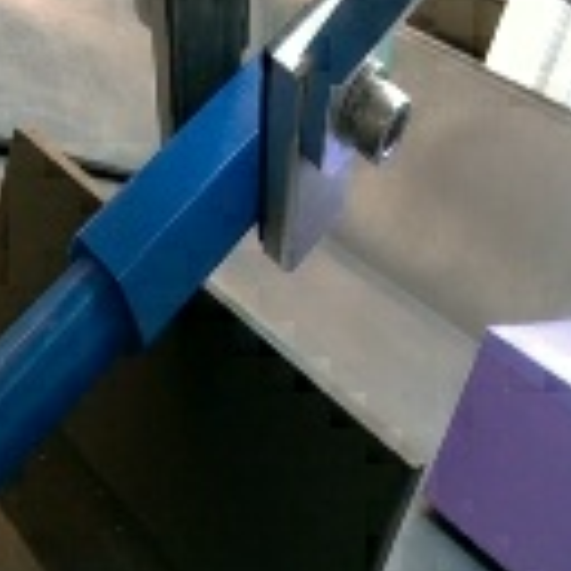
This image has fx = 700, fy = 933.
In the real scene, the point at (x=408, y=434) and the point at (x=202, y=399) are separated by 18.1 centimetres, point to point.
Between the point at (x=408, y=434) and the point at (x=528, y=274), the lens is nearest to the point at (x=408, y=434).
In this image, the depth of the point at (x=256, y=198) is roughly 13.7 centimetres.
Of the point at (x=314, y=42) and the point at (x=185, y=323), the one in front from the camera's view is the point at (x=314, y=42).
